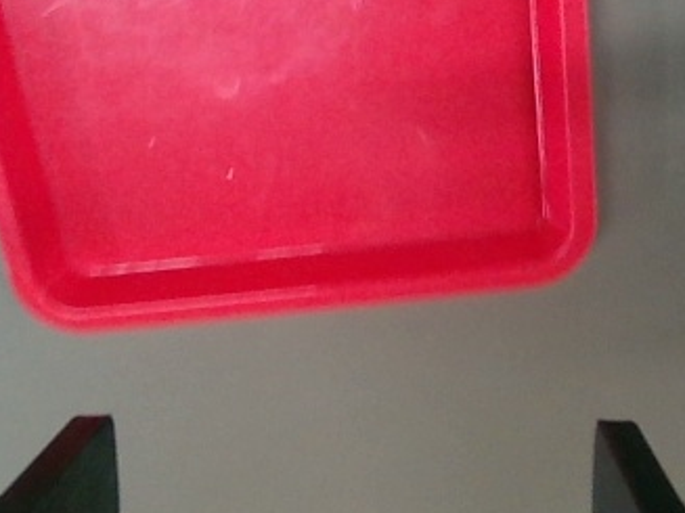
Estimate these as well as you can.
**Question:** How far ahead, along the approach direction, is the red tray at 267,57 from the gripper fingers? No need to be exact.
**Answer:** 29 cm.

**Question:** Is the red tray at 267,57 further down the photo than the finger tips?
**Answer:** No.

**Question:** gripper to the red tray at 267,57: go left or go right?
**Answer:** Left.

